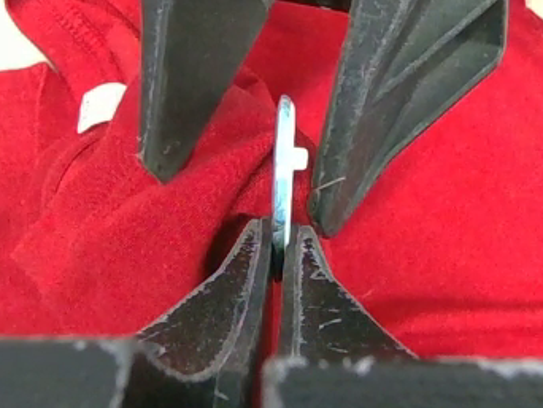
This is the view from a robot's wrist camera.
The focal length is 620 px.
Input: How far does point 113,305 lie from the point of view of this shot? (in cm)
Output: 21.1 centimeters
Input: How far is point 24,218 located from point 258,65? (in cm)
Output: 13.7 centimeters
Input: is point 24,218 nearer to camera compared to point 65,232
Output: no
Input: how far between point 386,216 and point 32,164
(in cm)
Output: 17.3 centimeters
Input: How far is point 32,164 from me, looking through this camera? (in cm)
Output: 28.7 centimeters
